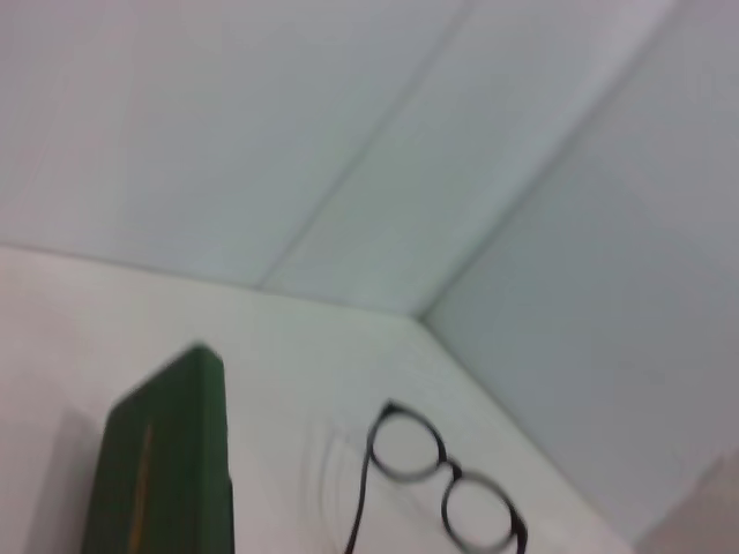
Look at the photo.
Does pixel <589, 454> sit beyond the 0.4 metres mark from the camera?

yes

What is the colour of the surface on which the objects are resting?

White or off-white

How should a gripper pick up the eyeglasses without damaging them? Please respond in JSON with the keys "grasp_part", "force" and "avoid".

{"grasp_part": "the bridge or the frame", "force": "gentle", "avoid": "pressing on the lenses or bending the temples"}

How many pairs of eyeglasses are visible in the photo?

One pair

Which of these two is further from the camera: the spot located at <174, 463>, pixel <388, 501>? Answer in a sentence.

Of the spot located at <174, 463> and pixel <388, 501>, the camera is farther from pixel <388, 501>.

